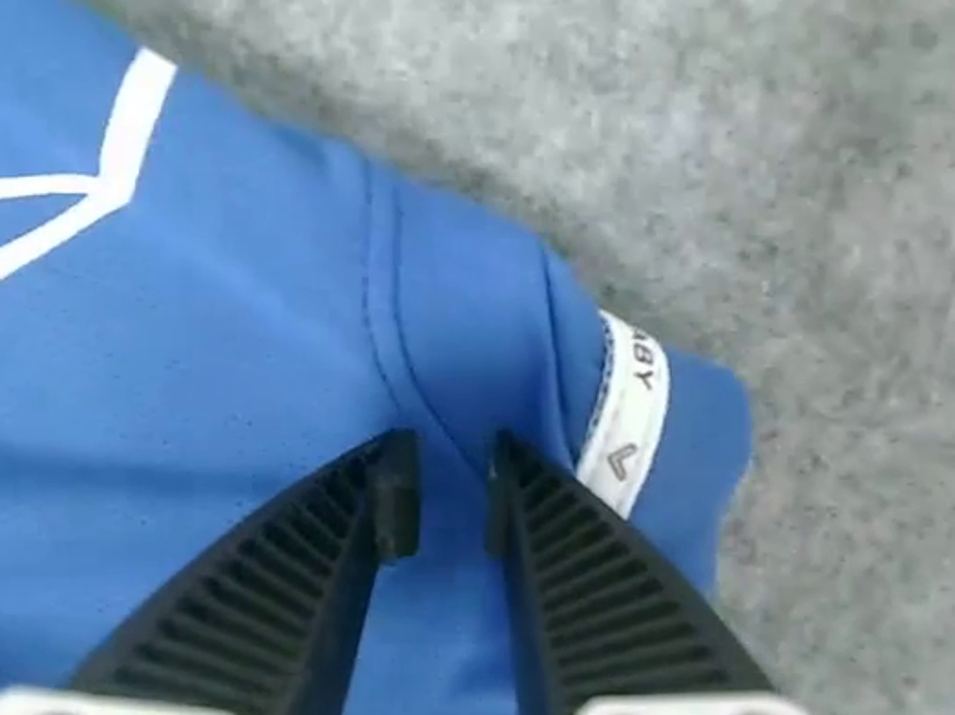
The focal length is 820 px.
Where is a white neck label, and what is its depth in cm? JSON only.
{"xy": [625, 414], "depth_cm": 12.3}
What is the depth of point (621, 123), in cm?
12.4
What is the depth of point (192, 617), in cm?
8.9
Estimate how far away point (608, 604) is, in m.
0.09
